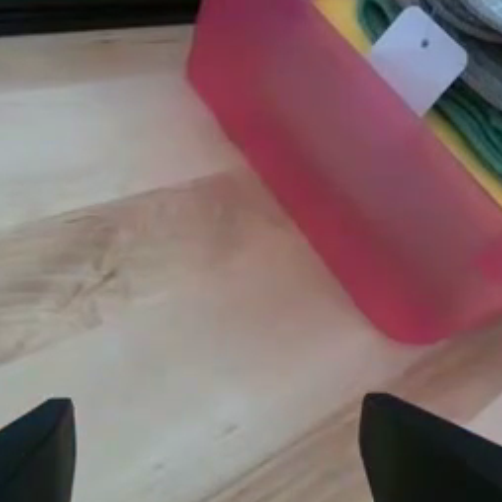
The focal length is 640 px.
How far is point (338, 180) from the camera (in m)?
0.233
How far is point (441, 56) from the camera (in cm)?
22.0
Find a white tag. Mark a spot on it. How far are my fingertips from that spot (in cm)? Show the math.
Where the fingertips would meet: pixel (215, 424), depth ≈ 11.0 cm
White tag: pixel (416, 56), depth ≈ 22.4 cm
Ahead = object depth - fingertip depth = 22.4 - 11.0 = 11.4 cm
Right of the fingertips ≈ 8.1 cm
Down from the fingertips ≈ -10.9 cm
Total distance = √(ahead² + right² + down²) = √(11.4² + 8.1² + (-10.9)²) = 17.7 cm
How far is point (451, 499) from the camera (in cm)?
7.9
